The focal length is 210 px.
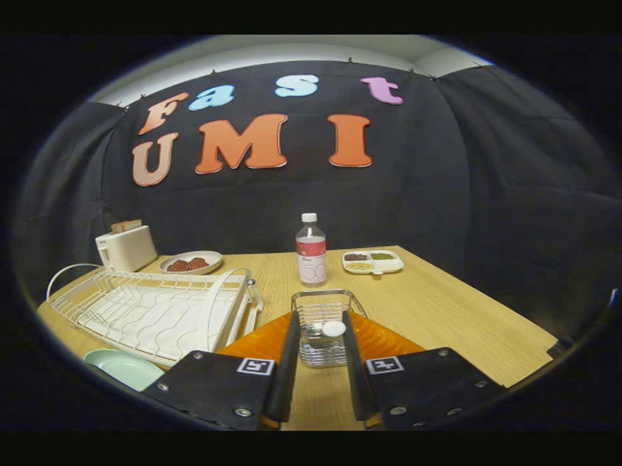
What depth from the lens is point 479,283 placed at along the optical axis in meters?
0.654

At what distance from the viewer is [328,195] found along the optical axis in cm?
71.2

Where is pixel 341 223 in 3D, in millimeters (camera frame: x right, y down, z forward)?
(107, -38, 732)

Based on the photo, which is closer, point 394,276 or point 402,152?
point 394,276

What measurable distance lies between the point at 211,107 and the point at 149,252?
26.45 inches

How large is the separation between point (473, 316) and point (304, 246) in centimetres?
35.9

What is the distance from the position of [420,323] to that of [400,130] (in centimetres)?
73.9

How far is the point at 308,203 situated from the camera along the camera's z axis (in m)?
0.717

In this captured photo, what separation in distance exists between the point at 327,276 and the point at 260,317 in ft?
0.701

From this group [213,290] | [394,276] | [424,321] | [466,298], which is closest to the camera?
[213,290]

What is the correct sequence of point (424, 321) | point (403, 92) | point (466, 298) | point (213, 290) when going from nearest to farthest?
point (213, 290)
point (424, 321)
point (466, 298)
point (403, 92)

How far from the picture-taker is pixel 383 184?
704 millimetres

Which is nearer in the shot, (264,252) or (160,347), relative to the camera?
(160,347)

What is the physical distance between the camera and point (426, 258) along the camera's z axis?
75.7cm

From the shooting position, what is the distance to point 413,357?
0.221 ft

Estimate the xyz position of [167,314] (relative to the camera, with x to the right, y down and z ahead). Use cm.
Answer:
(-26.0, 16.5, 29.0)

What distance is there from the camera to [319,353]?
0.635 feet

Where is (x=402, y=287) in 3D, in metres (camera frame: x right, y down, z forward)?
(0.195, 0.131, 0.411)

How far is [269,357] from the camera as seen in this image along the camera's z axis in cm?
8.3

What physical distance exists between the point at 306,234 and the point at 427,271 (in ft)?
1.110

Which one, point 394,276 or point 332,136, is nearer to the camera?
point 394,276

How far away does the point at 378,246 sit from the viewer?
752 millimetres

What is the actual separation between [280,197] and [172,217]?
0.461 m
